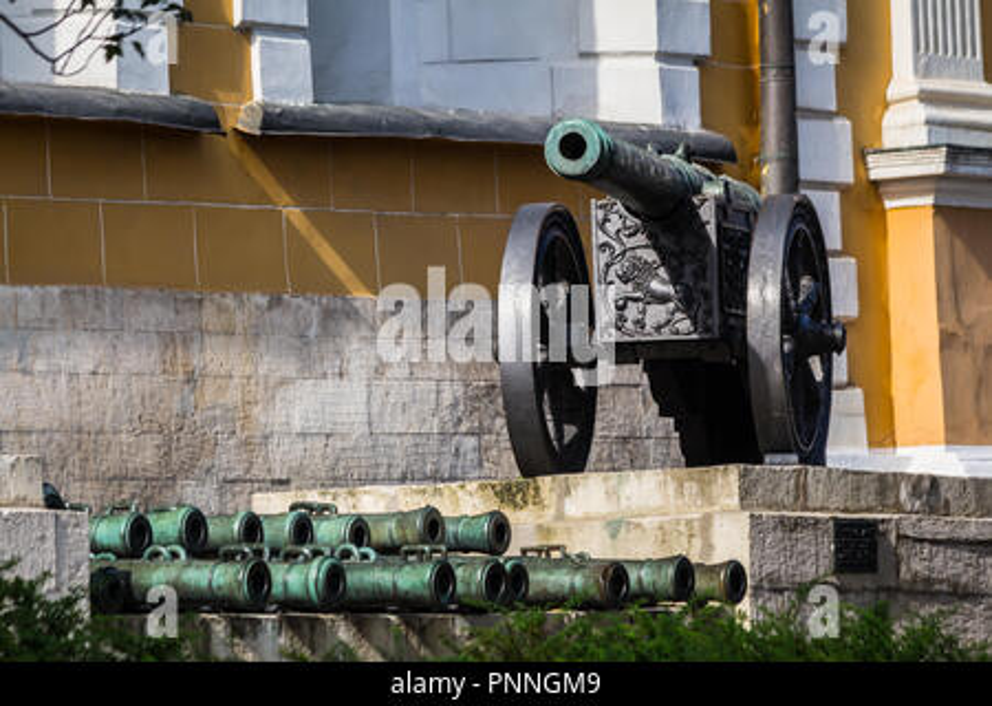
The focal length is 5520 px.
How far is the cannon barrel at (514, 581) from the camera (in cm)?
1795.3
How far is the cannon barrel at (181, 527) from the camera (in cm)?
1881.2
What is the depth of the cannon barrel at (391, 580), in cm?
1731.2
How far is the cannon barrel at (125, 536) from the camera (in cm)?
1842.2
